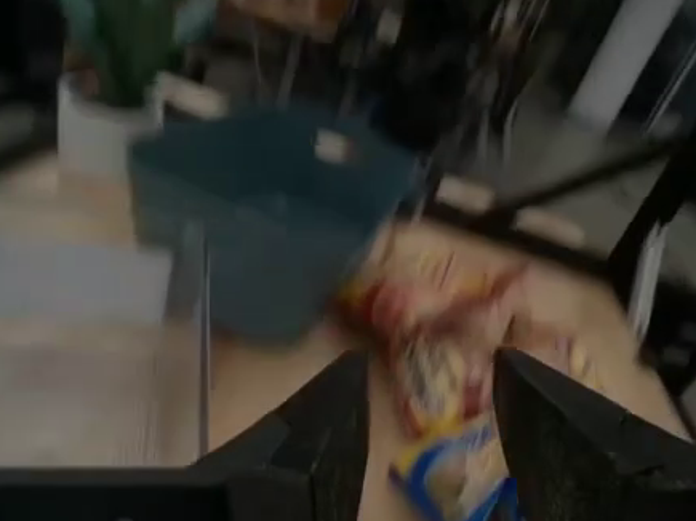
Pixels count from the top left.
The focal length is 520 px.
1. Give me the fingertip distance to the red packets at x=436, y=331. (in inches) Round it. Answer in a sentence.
The gap is 13 in.
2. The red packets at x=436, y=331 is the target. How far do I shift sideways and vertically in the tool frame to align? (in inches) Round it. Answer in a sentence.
Move the gripper 1 in right and 5 in down.
